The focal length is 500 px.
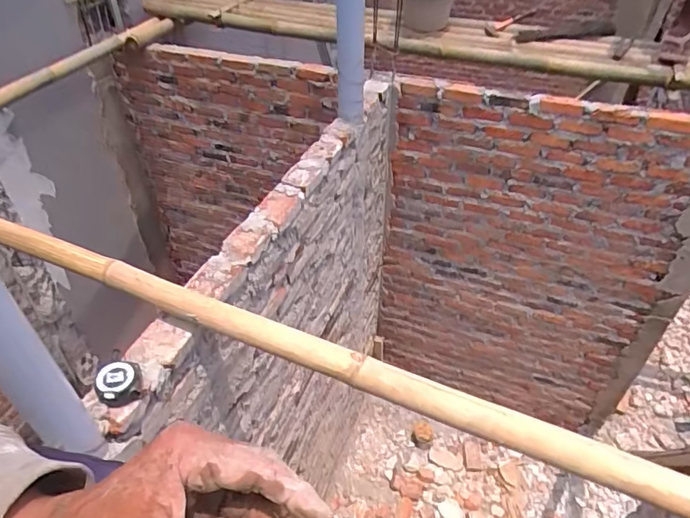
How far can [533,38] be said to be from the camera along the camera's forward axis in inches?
97.68

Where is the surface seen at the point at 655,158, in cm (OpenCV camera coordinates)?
(129.8, -42.1, 209.7)

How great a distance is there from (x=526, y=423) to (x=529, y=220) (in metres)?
1.958

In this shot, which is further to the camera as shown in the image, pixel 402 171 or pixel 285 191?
pixel 402 171

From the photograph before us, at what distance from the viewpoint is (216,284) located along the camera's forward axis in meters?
1.238

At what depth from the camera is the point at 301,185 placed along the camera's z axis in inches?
65.04

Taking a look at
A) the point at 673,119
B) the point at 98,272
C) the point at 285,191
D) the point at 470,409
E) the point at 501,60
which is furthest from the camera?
the point at 501,60

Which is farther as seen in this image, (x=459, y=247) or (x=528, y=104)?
(x=459, y=247)

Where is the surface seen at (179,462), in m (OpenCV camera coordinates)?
(-0.084, 0.103, 0.254)

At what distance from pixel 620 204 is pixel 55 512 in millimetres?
2523

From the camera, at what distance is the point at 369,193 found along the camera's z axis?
2.640m

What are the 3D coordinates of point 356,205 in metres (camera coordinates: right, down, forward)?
(0.057, -0.262, 2.449)

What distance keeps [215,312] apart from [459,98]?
1684 mm

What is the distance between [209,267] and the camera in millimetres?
1274

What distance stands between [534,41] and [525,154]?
2.076 ft

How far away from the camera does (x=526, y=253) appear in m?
2.774

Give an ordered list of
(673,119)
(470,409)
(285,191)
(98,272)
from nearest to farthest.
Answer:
(470,409), (98,272), (285,191), (673,119)

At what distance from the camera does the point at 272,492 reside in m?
0.264

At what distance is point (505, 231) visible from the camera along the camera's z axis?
2.680m

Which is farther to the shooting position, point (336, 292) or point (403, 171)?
point (403, 171)

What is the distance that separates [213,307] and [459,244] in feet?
6.777

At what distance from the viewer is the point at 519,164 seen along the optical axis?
2397 mm

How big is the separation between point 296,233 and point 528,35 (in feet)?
5.701
